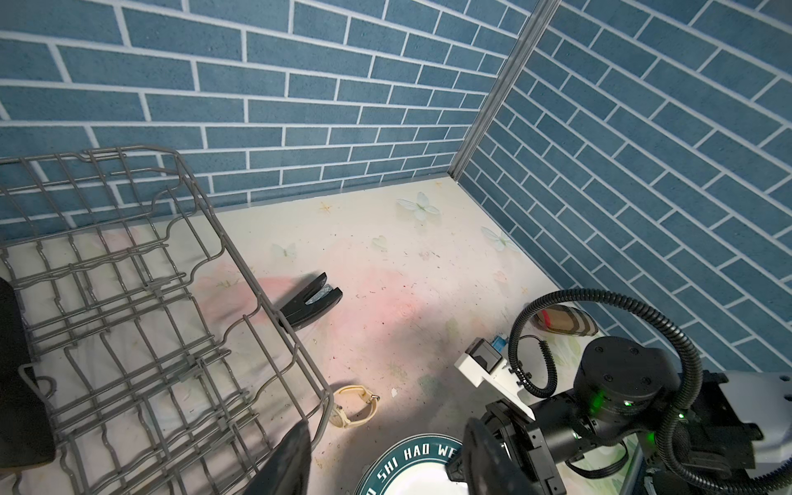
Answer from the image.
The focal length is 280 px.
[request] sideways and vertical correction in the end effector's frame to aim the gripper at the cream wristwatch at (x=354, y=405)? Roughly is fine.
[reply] Left by 4 centimetres; down by 24 centimetres.
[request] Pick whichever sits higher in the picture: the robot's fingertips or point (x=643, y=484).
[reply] The robot's fingertips.
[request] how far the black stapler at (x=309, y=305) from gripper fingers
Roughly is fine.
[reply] Approx. 33 centimetres.
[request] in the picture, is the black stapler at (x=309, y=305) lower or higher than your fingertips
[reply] Higher.
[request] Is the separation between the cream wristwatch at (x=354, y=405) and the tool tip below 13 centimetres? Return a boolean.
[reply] False
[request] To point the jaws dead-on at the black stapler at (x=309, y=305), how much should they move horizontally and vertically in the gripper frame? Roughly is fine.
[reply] Left by 11 centimetres; down by 15 centimetres.
